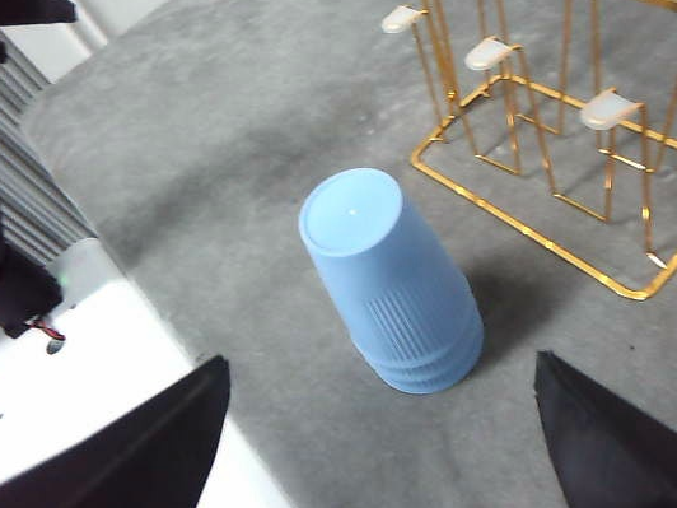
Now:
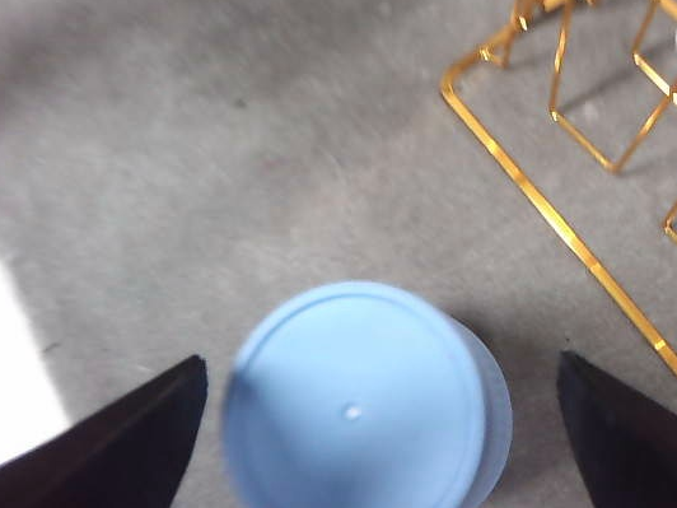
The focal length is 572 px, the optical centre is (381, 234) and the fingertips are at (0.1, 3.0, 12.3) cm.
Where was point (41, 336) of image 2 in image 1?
[193, 352]
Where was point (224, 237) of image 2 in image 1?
[296, 271]
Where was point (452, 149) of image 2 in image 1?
[424, 190]
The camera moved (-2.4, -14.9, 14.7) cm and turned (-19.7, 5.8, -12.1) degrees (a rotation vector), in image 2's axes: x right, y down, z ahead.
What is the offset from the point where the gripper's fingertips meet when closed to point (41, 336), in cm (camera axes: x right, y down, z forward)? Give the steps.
Match in image 1: (193, 352)
Lens distortion: small
Corrected for the turn = (193, 352) rotated by (19.7, -5.8, 12.1) degrees = (126, 105)
Parallax in y = 105 − 336 = -231 px
Pixels from centre = 105 − 234 = -129 px
Depth = (focal length × move down − pixels from centre × move ahead) / parallax = (572 × (-14.9) − (-129) × 14.7) / (-231) = (-8522.8 − (-1896.3)) / (-231) = -6626.5 / (-231) = 28.7 cm
Right of the camera ≈ -16.9 cm
Down from the camera ≈ 5.1 cm
Offset = (right, down, depth) − fingertips = (-16.9, 5.1, 28.7) − (0.1, 3.0, 12.3) = (-17.0, 2.1, 16.4) cm
Is that point where the fingertips would close? no
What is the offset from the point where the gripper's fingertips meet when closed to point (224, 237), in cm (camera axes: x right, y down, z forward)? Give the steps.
Match in image 1: (296, 271)
Lens distortion: small
Corrected for the turn = (296, 271) rotated by (19.7, -5.8, 12.1) degrees = (246, 43)
Parallax in y = 43 − 237 = -194 px
Pixels from centre = 43 − 234 = -191 px
Depth = (focal length × move down − pixels from centre × move ahead) / parallax = (572 × (-14.9) − (-191) × 14.7) / (-194) = (-8522.8 − (-2807.7)) / (-194) = -5715.1 / (-194) = 29.5 cm
Right of the camera = (x − centre x) × depth / focal length = (224 − 381) × 29.5 / 572 = -8.1 cm
Down from the camera = (y − centre y) × depth / focal length = (237 − 234) × 29.5 / 572 = 0.2 cm
Offset = (right, down, depth) − fingertips = (-8.1, 0.2, 29.5) − (0.1, 3.0, 12.3) = (-8.2, -2.8, 17.2) cm
Is that point where the fingertips would close? no
